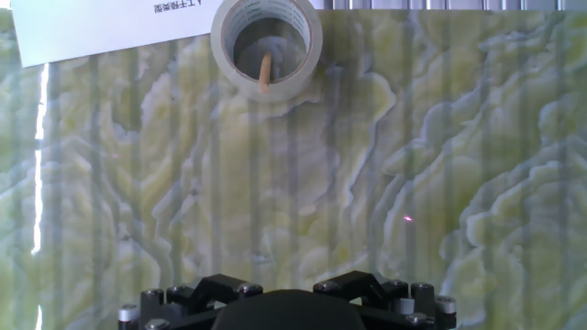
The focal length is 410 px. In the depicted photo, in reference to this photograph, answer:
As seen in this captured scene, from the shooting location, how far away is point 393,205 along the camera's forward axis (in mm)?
427

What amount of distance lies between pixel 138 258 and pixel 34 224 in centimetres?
11.1

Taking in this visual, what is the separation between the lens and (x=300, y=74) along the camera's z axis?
0.37m

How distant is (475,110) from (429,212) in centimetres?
11.5

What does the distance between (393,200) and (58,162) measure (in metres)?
0.34

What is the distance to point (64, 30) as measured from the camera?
0.42 m

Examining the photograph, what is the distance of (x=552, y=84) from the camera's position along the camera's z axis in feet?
1.41

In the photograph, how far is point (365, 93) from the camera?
42.7cm

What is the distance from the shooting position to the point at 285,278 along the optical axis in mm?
425

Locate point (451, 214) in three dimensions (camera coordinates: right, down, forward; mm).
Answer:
(160, 54, 428)

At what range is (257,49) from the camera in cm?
42.6

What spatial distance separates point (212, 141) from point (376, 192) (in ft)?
0.58

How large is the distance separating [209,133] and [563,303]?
406mm

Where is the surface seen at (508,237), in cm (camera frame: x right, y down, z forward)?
(21.8, 7.9, 42.8)

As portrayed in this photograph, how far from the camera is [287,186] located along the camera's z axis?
0.43 meters

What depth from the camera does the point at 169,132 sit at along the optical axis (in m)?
0.42

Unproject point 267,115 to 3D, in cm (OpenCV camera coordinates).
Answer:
(-3.0, -4.8, 42.6)

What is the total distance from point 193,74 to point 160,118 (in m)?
0.06
